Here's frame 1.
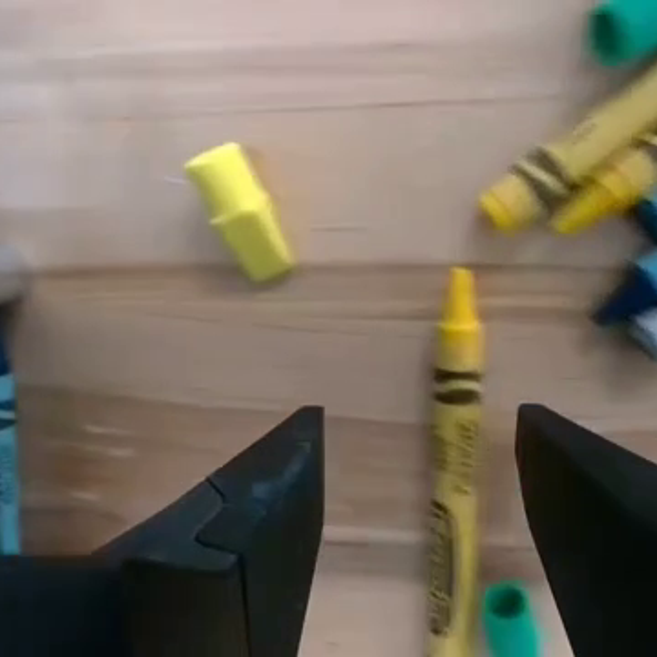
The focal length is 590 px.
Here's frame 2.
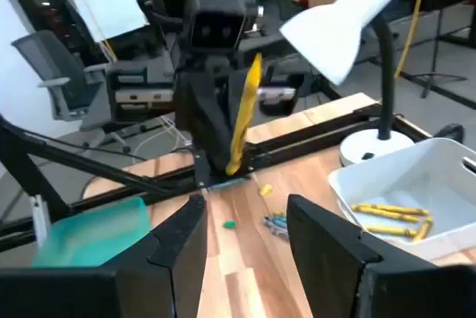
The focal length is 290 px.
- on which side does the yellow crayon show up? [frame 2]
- right
